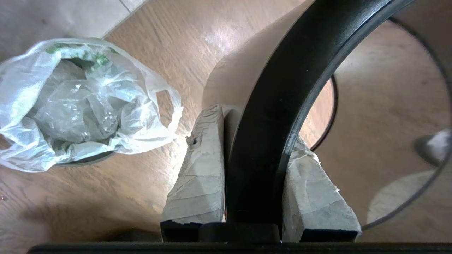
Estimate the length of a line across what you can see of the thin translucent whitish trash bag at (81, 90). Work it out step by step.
Physical span ≈ 19.2 cm
Opposite edges: (72, 38), (94, 155)
Span in pixels = √((94 - 72)² + (155 - 38)²) = 119 px
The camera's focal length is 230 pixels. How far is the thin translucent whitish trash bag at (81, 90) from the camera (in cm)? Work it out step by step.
Depth = focal length · physical span / span in pixels = 230 · 19.2 / 119 = 37.1 cm
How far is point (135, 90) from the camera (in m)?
0.392
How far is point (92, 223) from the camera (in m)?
0.720
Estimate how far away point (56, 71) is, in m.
0.366
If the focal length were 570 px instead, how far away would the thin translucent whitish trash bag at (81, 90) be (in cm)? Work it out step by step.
Depth = focal length · physical span / span in pixels = 570 · 19.2 / 119 = 92.0 cm
